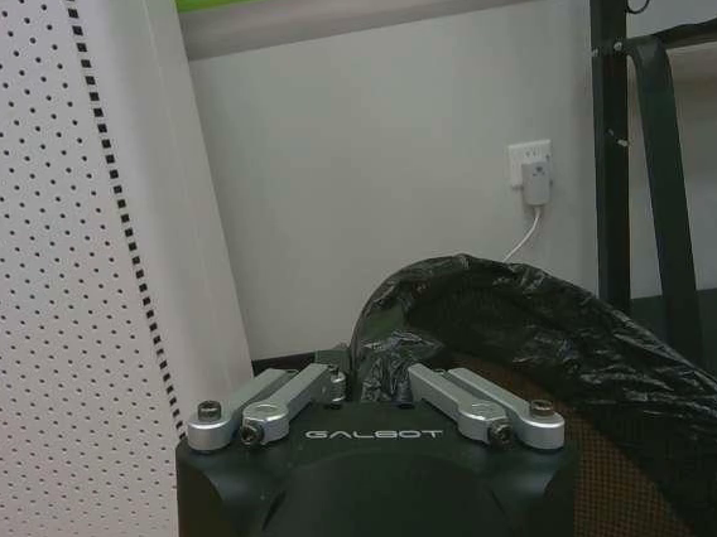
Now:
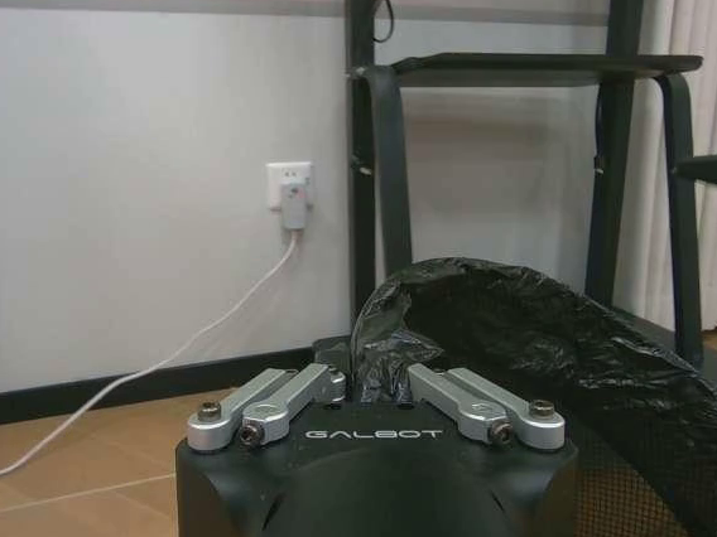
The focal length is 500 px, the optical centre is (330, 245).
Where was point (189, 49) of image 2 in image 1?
[437, 51]
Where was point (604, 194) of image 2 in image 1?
out of view
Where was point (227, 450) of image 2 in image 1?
on the gripper
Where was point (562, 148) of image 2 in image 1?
out of view
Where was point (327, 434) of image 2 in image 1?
moved
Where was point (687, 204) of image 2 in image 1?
out of view
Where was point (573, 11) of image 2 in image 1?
out of view
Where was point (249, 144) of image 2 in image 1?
[491, 129]
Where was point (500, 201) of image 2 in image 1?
out of view
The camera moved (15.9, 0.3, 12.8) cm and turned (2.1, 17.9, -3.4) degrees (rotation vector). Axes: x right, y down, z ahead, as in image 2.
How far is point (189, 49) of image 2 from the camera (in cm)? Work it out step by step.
Same point in image 1: (437, 51)
Lens distortion: small
Without the rotation = (437, 51) rotated by (-2.1, -17.9, 3.4) degrees = (289, 77)
Parallax in x = 289 - 189 = 100 px
Pixels from centre = 289 - 330 = -41 px
Depth = (focal length × move right - pixels from centre × move ahead) / parallax = (500 × 15.9 - (-41) × 12.8) / 100 = (7950 - (-524.8)) / 100 = 8474.8 / 100 = 84.7 cm
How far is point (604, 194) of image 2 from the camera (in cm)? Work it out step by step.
Same point in image 1: out of view, so can't triangulate
Depth ≈ 98.1 cm
